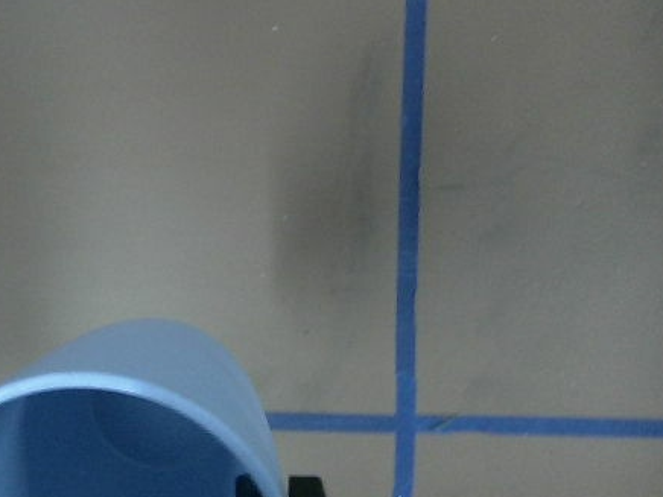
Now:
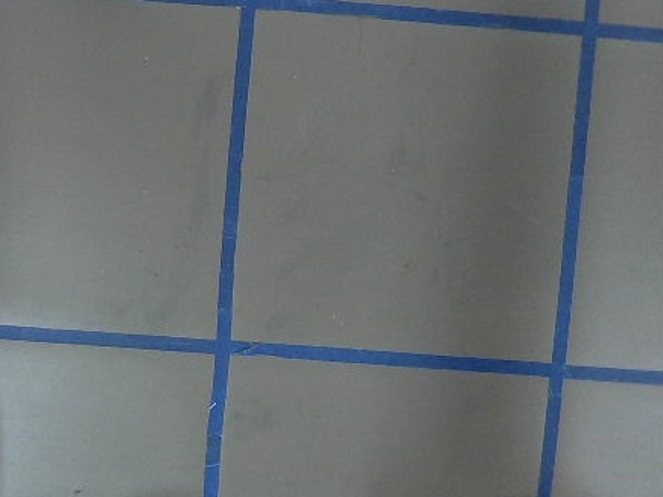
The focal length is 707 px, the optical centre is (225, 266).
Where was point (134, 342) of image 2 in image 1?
[281, 423]
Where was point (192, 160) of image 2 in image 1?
[348, 169]
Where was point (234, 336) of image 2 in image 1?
[421, 409]
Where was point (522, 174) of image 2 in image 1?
out of view
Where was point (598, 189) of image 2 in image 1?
out of view
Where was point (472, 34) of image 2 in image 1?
out of view
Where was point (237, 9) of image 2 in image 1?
out of view
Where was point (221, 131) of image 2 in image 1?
[388, 124]
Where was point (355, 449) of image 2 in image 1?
out of view
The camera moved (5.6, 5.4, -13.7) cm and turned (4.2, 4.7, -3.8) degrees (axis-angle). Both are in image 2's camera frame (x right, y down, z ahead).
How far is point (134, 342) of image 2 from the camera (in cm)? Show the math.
Same point in image 1: (281, 423)
Lens distortion: small
Without the rotation = (281, 423) rotated by (-4.2, -4.7, 3.8) degrees = (211, 479)
Disparity in y = 479 - 342 = 137 px
Pixels from centre = 479 - 266 = 213 px
Depth = (focal length * move down - pixels from centre * move ahead) / disparity = (707 * 5.4 - 213 * (-13.7)) / 137 = (3817.8 - (-2918.1)) / 137 = 6735.9 / 137 = 49.2 cm
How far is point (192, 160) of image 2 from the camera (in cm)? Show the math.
Same point in image 1: (348, 169)
Lens distortion: small
Without the rotation = (348, 169) rotated by (-4.2, -4.7, 3.8) degrees = (293, 228)
Disparity in x = 293 - 192 = 101 px
Pixels from centre = 293 - 225 = 68 px
Depth = (focal length * move right - pixels from centre * move ahead) / disparity = (707 * 5.6 - 68 * (-13.7)) / 101 = (3959.2 - (-931.6)) / 101 = 4890.8 / 101 = 48.4 cm
